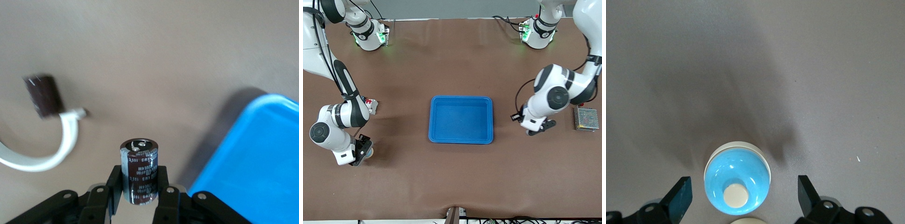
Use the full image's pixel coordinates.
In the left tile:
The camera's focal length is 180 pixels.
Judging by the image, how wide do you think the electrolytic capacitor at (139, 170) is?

~2.8 cm

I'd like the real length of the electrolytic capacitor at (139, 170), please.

~5.4 cm

